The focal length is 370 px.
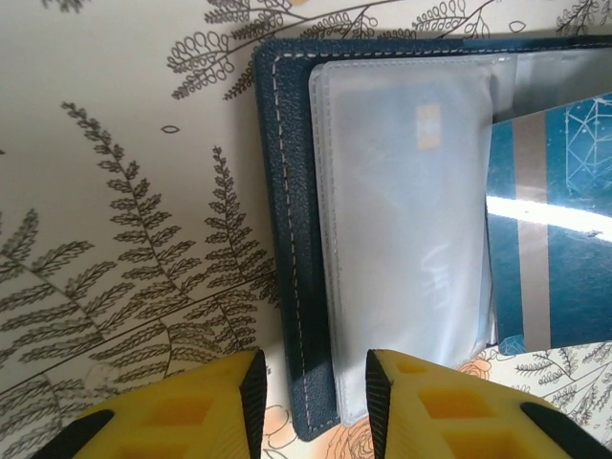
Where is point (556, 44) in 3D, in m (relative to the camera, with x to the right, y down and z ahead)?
(0.074, -0.056, 0.111)

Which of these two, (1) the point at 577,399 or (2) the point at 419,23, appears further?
(1) the point at 577,399

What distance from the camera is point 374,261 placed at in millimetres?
95

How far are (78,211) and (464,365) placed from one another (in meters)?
0.135

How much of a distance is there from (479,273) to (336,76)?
0.254ft

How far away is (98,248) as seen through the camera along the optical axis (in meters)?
0.077

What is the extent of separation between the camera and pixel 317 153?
82 millimetres

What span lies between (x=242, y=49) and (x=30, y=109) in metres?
0.041

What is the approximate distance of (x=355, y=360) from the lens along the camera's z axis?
10.2cm

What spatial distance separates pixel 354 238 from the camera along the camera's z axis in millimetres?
91

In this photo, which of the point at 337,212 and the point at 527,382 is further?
the point at 527,382

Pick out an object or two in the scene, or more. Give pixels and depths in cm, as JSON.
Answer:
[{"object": "blue credit card", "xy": [550, 239], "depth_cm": 11.3}]

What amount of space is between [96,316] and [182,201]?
0.102 feet

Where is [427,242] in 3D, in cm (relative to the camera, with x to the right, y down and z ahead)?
(3.3, 0.3, 10.2)

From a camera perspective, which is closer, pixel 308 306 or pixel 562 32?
pixel 308 306

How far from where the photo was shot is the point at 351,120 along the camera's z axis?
0.082 meters

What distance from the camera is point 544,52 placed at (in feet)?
0.354

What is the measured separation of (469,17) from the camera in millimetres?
100
